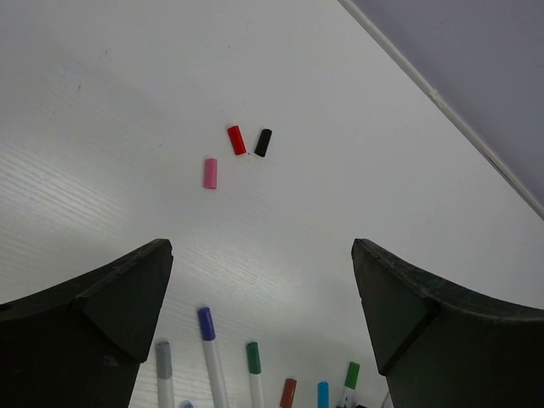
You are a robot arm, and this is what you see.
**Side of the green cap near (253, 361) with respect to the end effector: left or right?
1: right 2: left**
2

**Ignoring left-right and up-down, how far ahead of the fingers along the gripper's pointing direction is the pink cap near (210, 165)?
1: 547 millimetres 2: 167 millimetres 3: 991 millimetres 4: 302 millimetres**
2

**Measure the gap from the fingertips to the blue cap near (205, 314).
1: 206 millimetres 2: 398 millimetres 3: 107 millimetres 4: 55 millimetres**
1

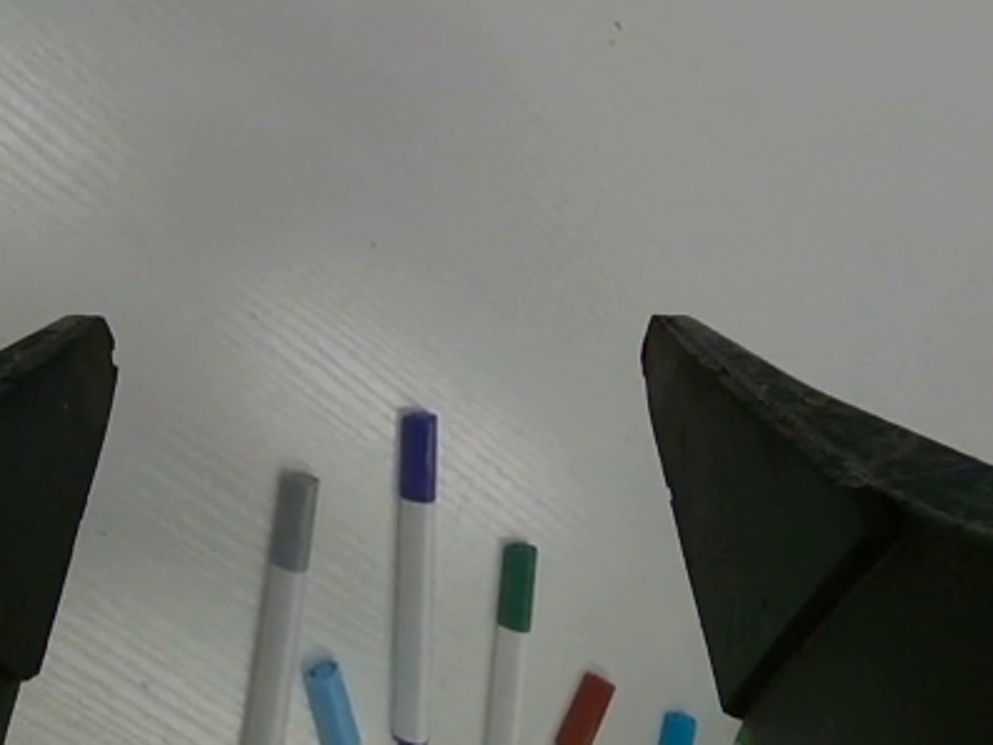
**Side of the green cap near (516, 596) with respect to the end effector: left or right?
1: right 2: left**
1

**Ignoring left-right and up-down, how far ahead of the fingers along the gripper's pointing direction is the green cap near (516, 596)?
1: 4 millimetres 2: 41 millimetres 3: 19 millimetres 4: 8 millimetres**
2

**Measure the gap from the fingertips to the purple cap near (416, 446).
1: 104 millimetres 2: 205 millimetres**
2

